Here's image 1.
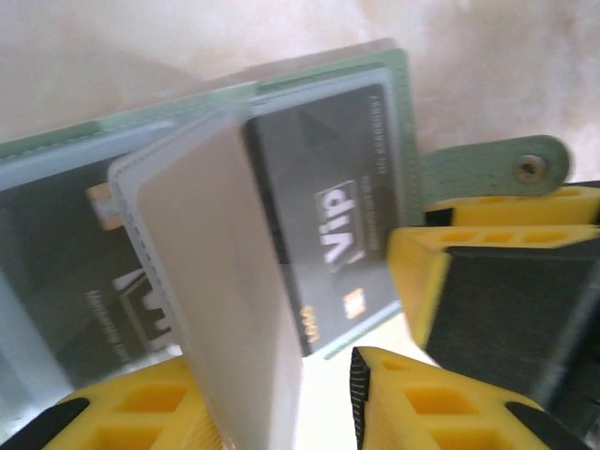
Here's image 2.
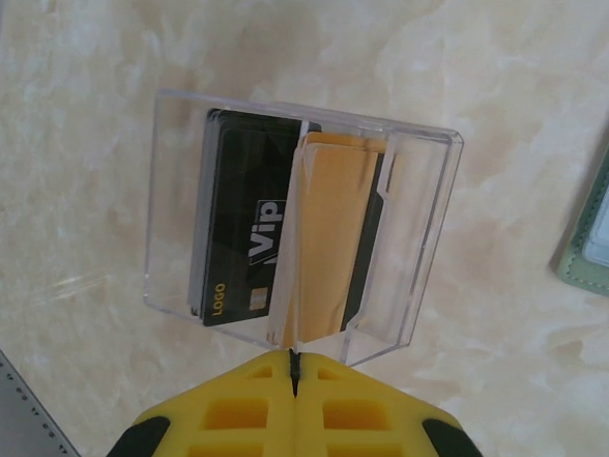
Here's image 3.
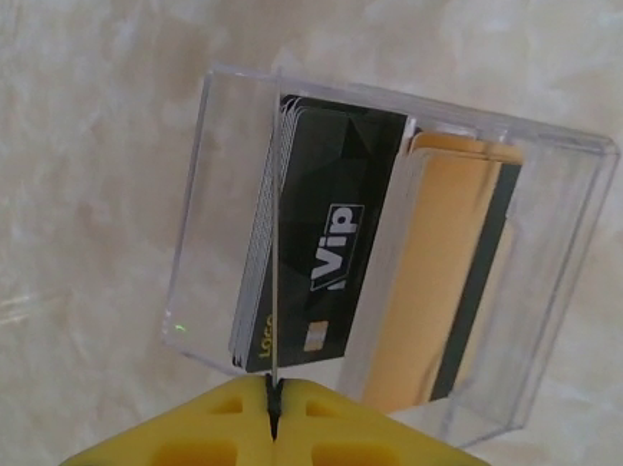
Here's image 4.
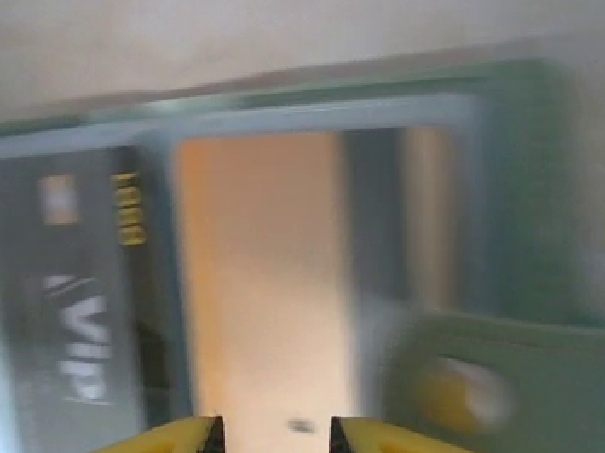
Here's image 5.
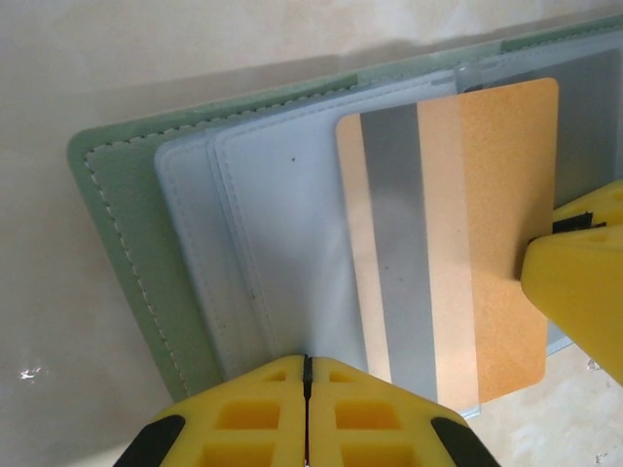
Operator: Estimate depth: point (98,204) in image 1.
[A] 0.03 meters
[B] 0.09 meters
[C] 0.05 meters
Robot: B
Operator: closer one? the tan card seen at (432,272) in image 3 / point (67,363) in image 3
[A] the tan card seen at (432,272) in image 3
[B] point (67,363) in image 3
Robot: A
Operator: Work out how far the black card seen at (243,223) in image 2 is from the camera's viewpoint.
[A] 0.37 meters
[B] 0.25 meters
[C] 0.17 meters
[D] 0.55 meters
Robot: C
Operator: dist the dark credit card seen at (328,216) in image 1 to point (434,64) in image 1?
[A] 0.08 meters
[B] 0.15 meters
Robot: A
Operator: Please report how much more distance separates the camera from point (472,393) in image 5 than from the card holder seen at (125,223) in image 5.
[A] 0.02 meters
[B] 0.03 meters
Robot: B
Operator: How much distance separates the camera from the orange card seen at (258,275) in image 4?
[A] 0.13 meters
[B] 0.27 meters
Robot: A
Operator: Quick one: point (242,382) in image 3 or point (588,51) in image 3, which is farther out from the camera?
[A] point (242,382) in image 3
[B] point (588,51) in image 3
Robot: B
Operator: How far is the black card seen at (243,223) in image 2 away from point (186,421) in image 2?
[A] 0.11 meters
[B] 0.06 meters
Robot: A
